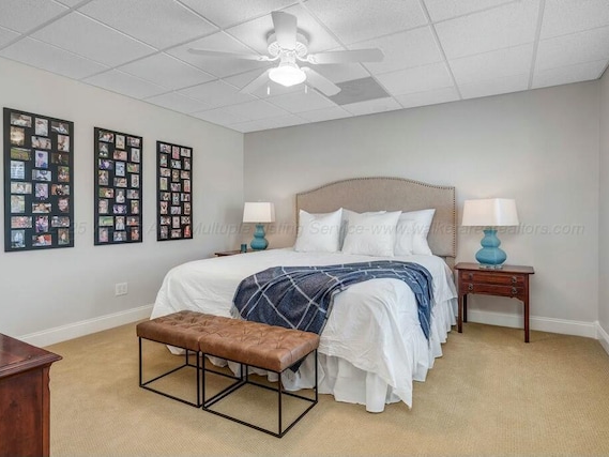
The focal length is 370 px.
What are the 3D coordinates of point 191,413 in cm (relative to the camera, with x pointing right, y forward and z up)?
(-66, 215, -108)

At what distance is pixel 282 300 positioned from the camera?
2.46 metres

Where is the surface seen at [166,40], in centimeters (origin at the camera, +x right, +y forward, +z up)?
(-100, 269, 137)

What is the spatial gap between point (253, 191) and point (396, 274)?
3.34m

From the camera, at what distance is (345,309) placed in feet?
7.29

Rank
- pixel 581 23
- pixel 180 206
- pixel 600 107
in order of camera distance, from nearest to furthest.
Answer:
1. pixel 581 23
2. pixel 600 107
3. pixel 180 206

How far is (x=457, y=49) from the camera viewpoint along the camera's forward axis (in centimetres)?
278

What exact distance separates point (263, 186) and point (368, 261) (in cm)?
255

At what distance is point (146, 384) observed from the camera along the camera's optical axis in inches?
97.8

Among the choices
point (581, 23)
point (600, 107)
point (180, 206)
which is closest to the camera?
point (581, 23)

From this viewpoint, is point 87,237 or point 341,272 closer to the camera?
point 341,272

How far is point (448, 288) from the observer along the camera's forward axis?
11.7 feet

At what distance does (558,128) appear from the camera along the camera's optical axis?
11.6 feet

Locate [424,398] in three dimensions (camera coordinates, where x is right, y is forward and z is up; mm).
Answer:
(749, 2283, -1063)

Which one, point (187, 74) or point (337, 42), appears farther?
point (187, 74)

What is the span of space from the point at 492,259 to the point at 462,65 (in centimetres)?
179

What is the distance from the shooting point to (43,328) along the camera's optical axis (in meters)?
3.32

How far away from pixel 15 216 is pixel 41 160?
53 cm

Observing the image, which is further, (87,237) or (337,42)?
(87,237)

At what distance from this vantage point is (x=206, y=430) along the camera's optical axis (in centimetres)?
197

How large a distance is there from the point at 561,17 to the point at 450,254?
231 centimetres

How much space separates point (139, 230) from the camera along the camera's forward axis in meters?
4.10

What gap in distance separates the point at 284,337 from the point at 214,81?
8.36 ft
